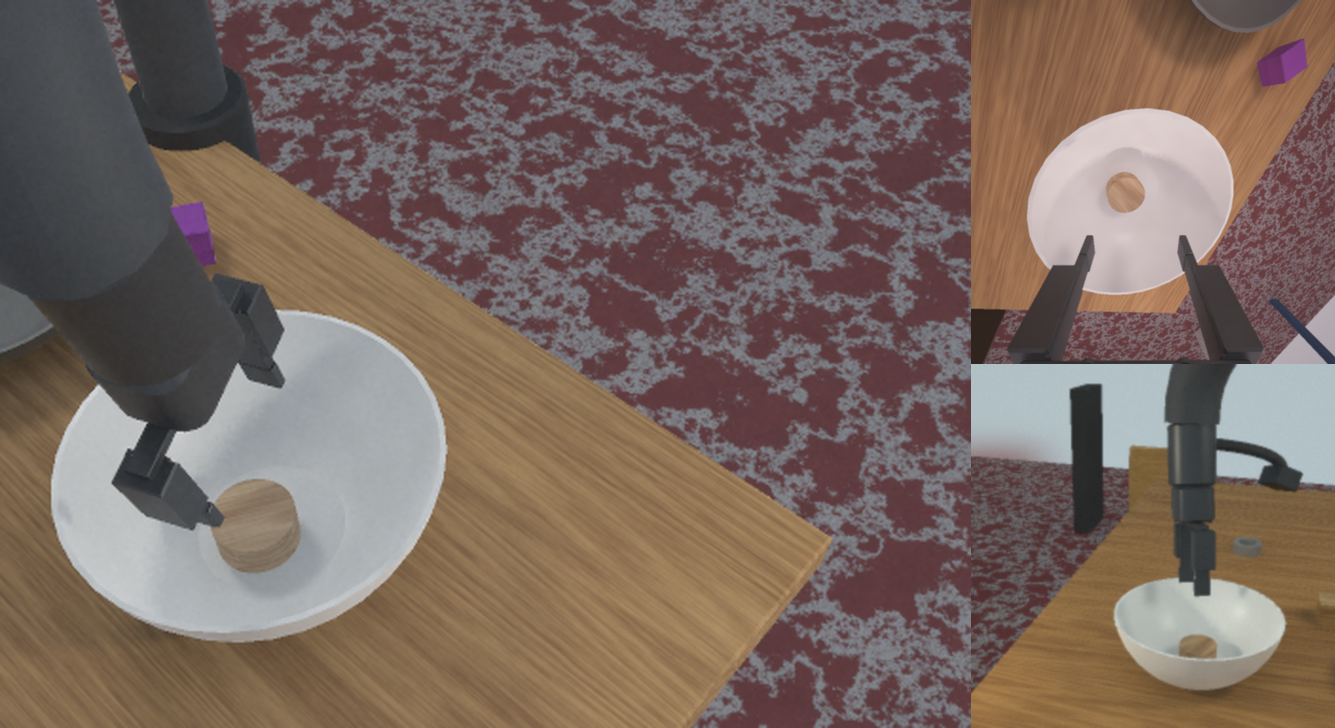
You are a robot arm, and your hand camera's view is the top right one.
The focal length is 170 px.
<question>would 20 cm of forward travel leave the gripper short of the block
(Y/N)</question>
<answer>N</answer>
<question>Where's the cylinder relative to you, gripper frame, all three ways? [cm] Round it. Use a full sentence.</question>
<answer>Using the gripper's own axes, the move from the fingertips to the cylinder is 1 cm left, 1 cm up and 7 cm forward.</answer>
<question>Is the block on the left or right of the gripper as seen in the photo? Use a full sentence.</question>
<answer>In this image, the block sits on the gripper's right.</answer>
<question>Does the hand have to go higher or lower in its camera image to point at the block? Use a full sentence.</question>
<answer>Judging by the wrist camera, the tool tip reaches alignment with the block by moving up.</answer>
